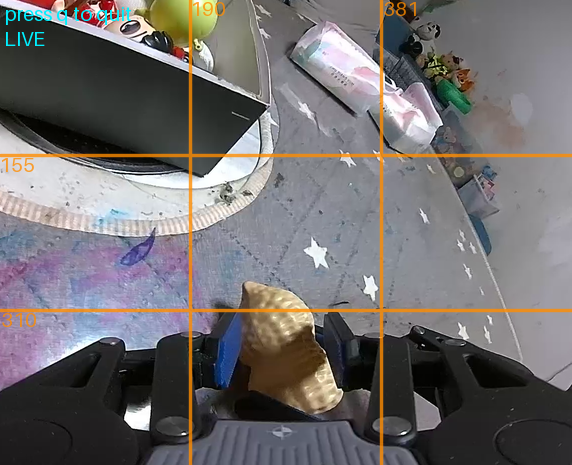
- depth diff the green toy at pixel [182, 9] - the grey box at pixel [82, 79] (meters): 0.057
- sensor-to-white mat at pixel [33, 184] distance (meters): 0.154
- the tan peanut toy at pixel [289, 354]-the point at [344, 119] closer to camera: tan peanut toy at pixel [289, 354]
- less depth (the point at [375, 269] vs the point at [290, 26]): point at [375, 269]
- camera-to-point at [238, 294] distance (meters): 0.207
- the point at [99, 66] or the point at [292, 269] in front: point at [99, 66]
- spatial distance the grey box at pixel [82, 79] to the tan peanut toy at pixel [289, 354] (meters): 0.165
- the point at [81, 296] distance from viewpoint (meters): 0.146
